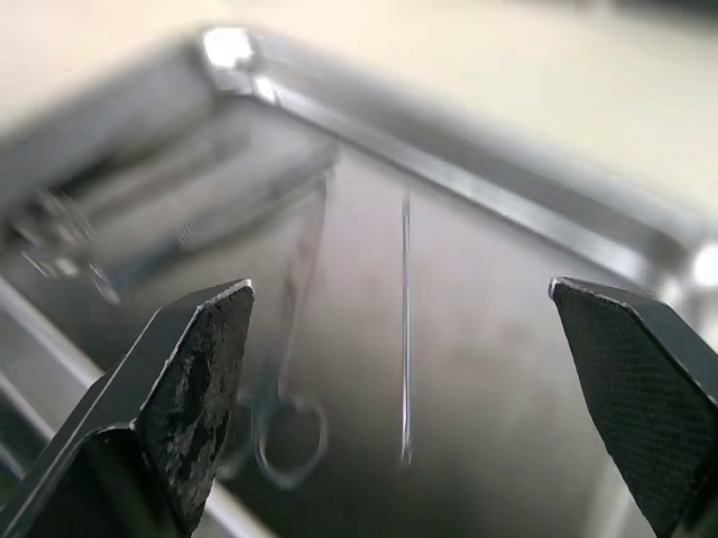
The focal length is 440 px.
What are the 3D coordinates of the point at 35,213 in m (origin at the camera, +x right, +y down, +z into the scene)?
(-0.145, -0.024, 0.194)

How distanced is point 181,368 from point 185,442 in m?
0.011

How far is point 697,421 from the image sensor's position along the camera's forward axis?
58 mm

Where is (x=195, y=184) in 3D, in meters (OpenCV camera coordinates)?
(-0.079, -0.040, 0.213)

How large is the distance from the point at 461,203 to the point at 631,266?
0.073 meters

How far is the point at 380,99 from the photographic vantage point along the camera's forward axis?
219 millimetres

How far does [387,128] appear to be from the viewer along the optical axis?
22.2 cm

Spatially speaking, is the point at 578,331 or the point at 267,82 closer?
the point at 578,331

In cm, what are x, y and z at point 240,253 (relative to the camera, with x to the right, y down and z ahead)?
(-5.0, -0.5, 18.6)

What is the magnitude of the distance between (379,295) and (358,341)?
22mm

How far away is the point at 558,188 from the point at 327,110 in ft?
0.409

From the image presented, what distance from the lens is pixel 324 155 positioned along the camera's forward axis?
22.3cm

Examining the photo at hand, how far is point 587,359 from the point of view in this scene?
0.086m

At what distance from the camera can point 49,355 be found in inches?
5.97

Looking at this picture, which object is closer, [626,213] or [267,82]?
[626,213]

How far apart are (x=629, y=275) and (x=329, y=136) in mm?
155

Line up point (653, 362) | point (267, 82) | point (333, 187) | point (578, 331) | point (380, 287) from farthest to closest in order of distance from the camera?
point (267, 82) > point (333, 187) > point (380, 287) > point (578, 331) > point (653, 362)

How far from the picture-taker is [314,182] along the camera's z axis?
21.1 centimetres

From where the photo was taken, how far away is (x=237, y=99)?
25.3cm

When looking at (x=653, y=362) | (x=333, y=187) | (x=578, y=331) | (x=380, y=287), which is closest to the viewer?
(x=653, y=362)

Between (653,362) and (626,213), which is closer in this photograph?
(653,362)

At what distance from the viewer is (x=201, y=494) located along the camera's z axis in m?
0.068

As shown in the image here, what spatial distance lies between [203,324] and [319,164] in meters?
0.159
